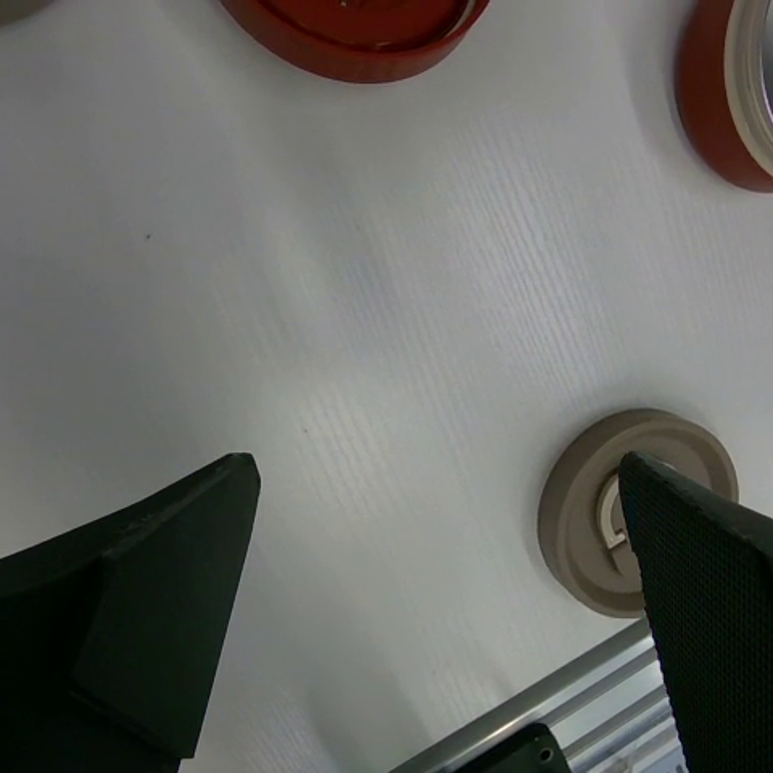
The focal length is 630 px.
**Question:** What's the approach distance from the fingertips to the red lid near (358, 41)?
[a] 10.6 cm
[b] 4.5 cm
[c] 16.4 cm
[d] 6.9 cm
**Answer:** [c]

**Question:** Where is the red lid near (358, 41) left-right relative to the gripper fingers, and how far?
[a] left: 2.8 cm
[b] right: 2.8 cm
**Answer:** [a]

